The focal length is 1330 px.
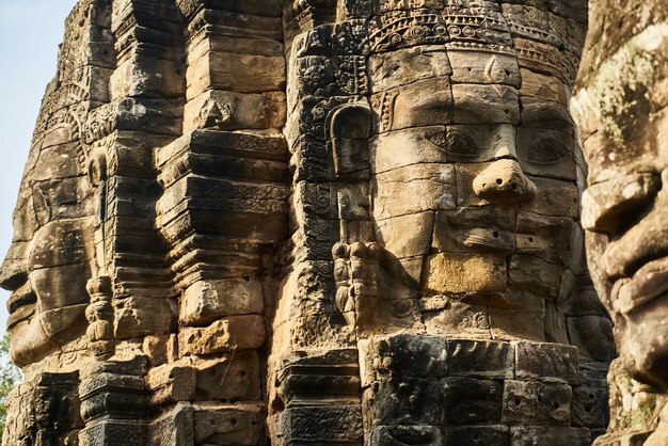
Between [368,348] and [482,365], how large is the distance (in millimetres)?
881

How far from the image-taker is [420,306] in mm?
10570

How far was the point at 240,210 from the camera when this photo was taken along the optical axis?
457 inches

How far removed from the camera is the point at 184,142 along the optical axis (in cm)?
1174

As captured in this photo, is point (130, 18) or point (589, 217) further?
point (130, 18)

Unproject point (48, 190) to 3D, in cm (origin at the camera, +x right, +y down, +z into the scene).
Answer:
(-288, -33, 1341)

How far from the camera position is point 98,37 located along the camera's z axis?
44.4 ft

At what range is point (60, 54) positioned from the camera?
1427 centimetres

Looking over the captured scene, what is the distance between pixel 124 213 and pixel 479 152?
137 inches

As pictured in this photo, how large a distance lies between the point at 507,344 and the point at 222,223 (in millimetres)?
2793

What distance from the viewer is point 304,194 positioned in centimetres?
1091

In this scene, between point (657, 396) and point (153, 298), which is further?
point (153, 298)

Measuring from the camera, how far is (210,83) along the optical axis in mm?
12234

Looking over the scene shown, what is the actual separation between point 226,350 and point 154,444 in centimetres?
101

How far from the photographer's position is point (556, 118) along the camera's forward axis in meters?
11.2

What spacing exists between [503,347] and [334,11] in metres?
3.49

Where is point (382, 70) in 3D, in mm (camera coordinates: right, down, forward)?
(407, -1275, 11148)

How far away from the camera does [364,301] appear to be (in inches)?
411

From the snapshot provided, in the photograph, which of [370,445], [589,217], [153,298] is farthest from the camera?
[153,298]

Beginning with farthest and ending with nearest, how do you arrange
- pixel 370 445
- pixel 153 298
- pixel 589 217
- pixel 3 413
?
pixel 3 413 → pixel 153 298 → pixel 370 445 → pixel 589 217

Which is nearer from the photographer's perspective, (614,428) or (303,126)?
(614,428)

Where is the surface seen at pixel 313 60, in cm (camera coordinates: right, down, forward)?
(-18, -137, 1123)

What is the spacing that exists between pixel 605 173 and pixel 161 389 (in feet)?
22.7
